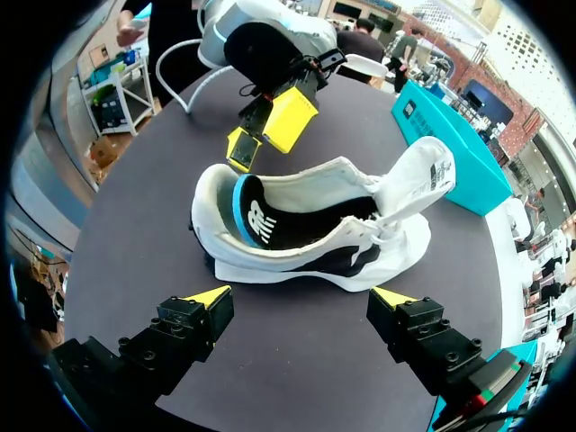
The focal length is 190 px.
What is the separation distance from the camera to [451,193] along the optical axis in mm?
331

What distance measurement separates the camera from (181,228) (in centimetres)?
20.7

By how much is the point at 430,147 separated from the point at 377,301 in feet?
0.416

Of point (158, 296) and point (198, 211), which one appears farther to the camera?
point (158, 296)

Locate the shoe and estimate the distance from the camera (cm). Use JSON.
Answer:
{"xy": [360, 261], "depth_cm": 17.4}

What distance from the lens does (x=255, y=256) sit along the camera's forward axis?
133 mm

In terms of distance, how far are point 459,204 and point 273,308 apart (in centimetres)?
48.6

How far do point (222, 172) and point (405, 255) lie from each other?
0.642 ft

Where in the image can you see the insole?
(274, 228)

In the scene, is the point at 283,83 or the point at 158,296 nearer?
the point at 283,83

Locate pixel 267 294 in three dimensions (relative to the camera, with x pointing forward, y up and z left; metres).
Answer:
(0.196, -0.081, 0.037)

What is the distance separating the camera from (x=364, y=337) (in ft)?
0.623

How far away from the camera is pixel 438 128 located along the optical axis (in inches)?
11.78

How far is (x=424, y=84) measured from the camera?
2.940 m

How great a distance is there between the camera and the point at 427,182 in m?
0.126

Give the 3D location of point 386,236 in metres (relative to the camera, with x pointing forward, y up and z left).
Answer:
(0.154, -0.013, -0.074)

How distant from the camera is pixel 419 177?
133 mm

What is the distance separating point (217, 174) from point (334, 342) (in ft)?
0.676
